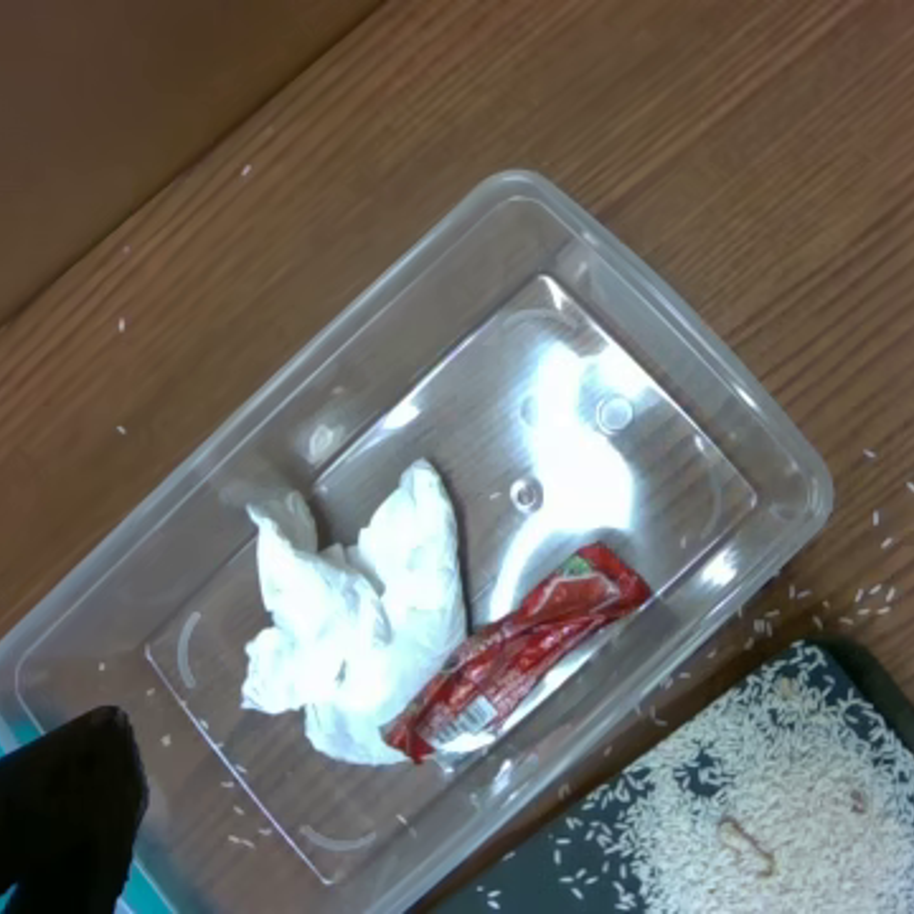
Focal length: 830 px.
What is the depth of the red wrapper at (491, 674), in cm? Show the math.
Physical span ≈ 13.0 cm
Endpoints: (402, 750), (623, 563)
Span in pixels = sqrt((623 - 402)^2 + (750 - 563)^2) = 289 px
Distance = focal length * physical span / span in pixels = 830 * 13.0 / 289 = 37.3 cm
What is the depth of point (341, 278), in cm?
44.0
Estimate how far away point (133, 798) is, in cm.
9.5
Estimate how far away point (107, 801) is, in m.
0.088
